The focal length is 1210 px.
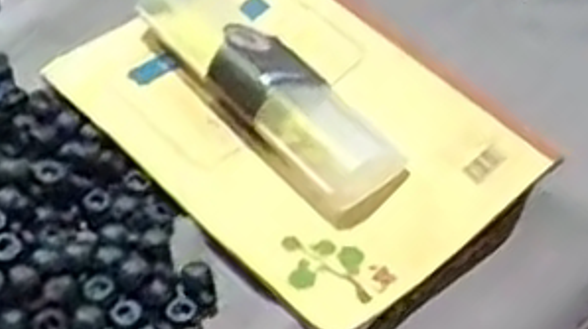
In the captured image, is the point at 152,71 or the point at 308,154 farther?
the point at 152,71

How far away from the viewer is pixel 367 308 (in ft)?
1.66

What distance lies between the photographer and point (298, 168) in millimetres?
542

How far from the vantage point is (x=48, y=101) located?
0.58 m

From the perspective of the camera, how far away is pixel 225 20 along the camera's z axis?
0.60 metres

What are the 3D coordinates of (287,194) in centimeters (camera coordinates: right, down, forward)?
(-0.3, 1.3, 54.4)

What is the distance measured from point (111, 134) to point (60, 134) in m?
0.02

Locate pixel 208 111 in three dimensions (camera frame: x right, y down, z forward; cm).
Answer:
(-4.0, -2.5, 57.8)

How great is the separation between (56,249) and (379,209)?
0.14 metres

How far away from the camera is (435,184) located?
21.56 inches

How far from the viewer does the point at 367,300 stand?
0.51 metres

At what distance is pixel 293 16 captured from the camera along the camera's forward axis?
2.029 feet

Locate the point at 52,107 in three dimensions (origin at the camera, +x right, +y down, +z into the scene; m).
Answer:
(-0.112, -0.027, 0.578)

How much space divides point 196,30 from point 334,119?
0.285 feet

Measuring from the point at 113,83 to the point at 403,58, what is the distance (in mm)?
140

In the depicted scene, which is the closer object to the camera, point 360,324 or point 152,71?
point 360,324

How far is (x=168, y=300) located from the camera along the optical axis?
50.9 centimetres

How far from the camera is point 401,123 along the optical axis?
0.57m

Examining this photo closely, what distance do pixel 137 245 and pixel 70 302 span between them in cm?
3.9

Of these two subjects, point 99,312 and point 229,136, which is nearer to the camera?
point 99,312

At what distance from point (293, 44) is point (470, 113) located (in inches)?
4.20
